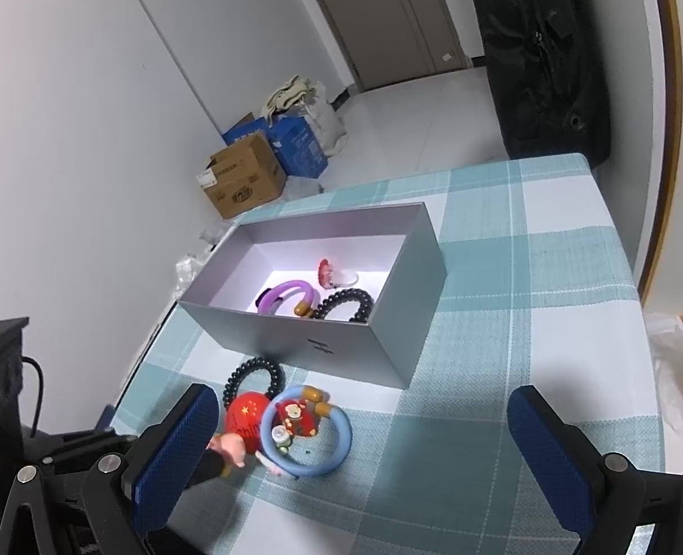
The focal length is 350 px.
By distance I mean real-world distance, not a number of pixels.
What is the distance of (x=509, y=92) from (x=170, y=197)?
45.22 inches

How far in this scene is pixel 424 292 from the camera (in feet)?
0.679

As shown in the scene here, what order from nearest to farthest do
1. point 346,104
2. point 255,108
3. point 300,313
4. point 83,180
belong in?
point 300,313 < point 83,180 < point 255,108 < point 346,104

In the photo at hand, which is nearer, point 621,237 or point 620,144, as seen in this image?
point 620,144

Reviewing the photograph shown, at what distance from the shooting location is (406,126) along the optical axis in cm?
158.8

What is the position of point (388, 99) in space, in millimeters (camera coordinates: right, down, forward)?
(289, -1148, 2019)

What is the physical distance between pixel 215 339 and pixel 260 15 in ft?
6.602

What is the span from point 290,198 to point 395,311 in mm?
1120

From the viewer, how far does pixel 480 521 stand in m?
0.122

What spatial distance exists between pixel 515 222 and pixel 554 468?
22.2 centimetres

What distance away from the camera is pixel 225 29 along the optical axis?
1.324 metres

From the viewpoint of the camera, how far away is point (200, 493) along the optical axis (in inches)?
7.57

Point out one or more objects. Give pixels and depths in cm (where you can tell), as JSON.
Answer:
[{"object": "box", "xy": [345, 346], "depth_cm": 18.0}, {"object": "tablecloth", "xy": [514, 290], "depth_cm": 20.6}, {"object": "purple ring", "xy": [286, 293]}, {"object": "black beaded bracelet", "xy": [348, 302]}]

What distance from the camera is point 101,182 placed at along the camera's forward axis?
0.906 metres

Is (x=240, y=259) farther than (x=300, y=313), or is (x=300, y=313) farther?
(x=240, y=259)

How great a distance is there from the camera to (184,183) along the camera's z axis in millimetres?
1205

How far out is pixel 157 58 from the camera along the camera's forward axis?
102.7 centimetres

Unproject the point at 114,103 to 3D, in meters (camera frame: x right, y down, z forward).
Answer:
(-0.797, -0.602, 0.904)
